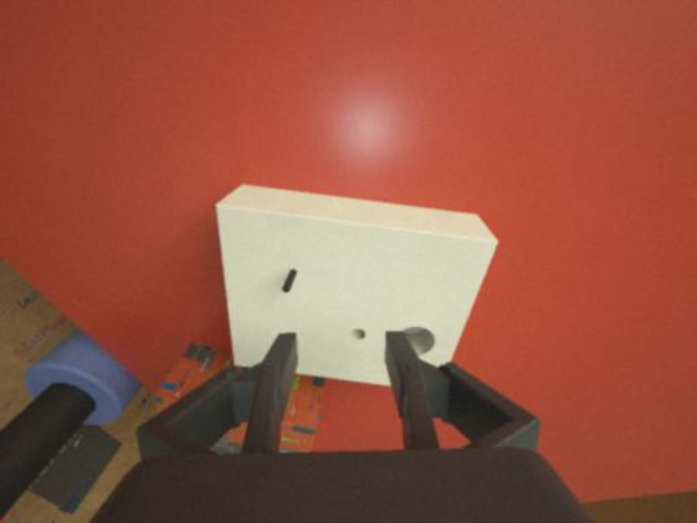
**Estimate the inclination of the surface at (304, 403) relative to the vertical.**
0 degrees

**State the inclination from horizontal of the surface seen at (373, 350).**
0 degrees

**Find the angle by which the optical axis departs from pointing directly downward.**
30 degrees

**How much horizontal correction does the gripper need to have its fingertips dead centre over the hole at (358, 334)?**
2.7 cm

